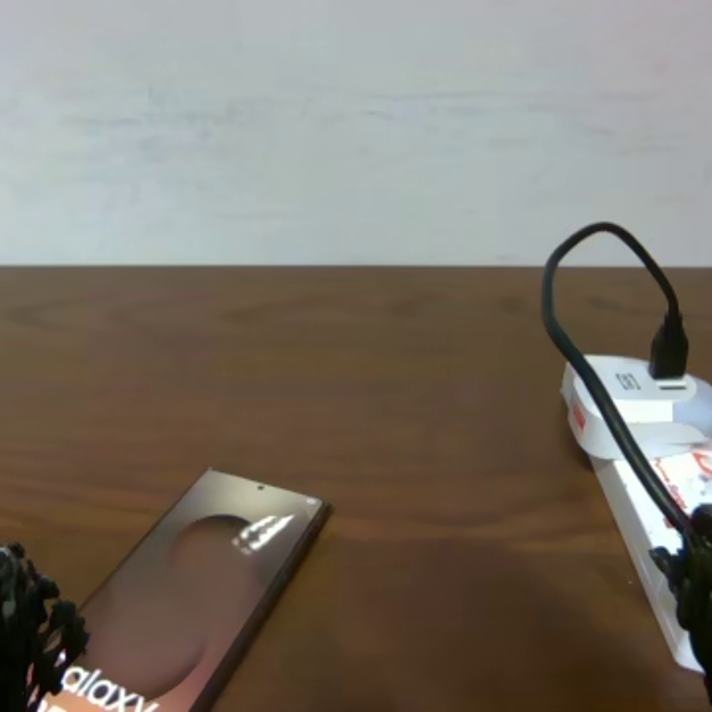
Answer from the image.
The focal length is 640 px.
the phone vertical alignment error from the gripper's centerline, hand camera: down 14.7cm
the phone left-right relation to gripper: left
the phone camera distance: 27.8cm
